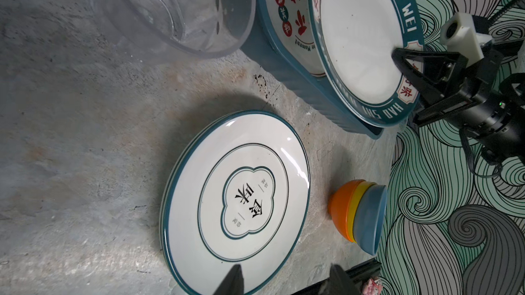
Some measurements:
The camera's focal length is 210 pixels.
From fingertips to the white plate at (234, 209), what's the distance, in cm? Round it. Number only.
15
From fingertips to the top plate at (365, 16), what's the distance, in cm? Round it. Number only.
27
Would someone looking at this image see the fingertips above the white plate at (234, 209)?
no
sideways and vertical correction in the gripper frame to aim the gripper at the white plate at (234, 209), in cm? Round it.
left: 6; down: 7
